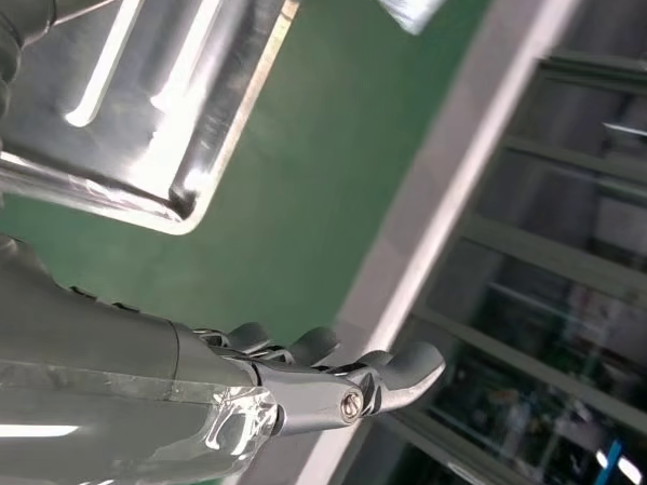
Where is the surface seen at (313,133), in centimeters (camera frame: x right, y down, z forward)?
(-1.0, -11.5, 49.0)

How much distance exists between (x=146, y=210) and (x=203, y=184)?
1.52 inches

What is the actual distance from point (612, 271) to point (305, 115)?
7.221ft

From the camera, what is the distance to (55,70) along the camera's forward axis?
0.212 meters

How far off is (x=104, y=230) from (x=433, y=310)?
230.1cm

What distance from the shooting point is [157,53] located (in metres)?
0.246

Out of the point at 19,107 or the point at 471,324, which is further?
the point at 471,324

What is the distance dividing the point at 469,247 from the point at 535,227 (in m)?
0.342

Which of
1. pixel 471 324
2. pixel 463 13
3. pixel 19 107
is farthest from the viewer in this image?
pixel 471 324

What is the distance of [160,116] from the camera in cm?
25.9

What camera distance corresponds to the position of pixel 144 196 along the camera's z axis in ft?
0.874

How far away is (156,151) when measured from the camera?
26.4cm

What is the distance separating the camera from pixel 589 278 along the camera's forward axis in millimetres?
2208

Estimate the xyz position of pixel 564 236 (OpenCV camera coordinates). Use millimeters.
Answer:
(1208, -32, 2343)

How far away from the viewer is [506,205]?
2.487 metres

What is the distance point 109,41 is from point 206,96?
62mm

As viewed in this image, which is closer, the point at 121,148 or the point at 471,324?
the point at 121,148

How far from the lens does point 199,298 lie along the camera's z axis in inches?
17.71

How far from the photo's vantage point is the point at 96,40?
0.726ft

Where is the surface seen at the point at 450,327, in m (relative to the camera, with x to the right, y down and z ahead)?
(0.660, 0.443, 2.424)

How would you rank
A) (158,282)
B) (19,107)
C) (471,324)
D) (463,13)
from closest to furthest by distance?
1. (19,107)
2. (158,282)
3. (463,13)
4. (471,324)

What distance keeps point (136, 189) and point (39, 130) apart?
0.059m
